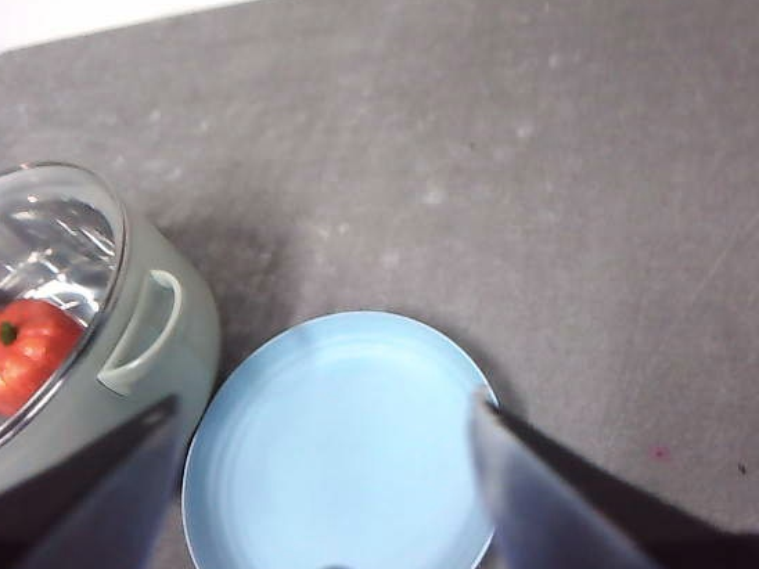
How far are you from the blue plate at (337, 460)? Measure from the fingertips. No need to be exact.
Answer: 271 mm.
